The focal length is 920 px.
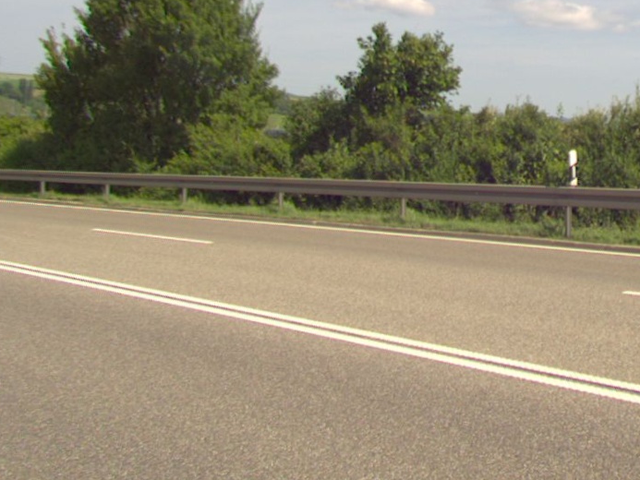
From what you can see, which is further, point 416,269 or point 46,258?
point 46,258

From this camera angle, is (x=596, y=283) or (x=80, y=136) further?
(x=80, y=136)

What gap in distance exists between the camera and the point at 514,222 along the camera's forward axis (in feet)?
57.2

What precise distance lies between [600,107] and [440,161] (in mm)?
3901

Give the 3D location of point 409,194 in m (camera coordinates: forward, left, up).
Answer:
(17.32, -1.68, 0.81)

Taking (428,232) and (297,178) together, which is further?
(297,178)

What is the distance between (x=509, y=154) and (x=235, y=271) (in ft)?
28.0

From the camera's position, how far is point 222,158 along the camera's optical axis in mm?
27399

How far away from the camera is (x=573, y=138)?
1814cm

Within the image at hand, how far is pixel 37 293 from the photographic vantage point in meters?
10.6

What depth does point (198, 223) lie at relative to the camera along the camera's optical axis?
20814 millimetres

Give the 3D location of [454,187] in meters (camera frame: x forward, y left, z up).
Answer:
(16.32, -2.37, 0.88)

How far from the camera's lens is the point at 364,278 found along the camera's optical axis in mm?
10848

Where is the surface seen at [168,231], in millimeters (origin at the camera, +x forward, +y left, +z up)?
(18697, 2781, 206)

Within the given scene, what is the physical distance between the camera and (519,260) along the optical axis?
12367 mm

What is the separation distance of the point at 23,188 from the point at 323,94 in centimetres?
1542

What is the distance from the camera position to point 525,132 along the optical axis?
18778 millimetres

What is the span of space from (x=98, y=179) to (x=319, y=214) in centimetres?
894

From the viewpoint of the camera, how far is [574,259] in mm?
12384

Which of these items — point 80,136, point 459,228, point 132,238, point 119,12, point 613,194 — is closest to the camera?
point 613,194

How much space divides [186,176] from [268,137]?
9.68 feet

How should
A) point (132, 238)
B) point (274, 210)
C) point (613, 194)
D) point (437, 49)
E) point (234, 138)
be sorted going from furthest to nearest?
point (234, 138)
point (437, 49)
point (274, 210)
point (132, 238)
point (613, 194)

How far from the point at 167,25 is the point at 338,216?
11.8 m
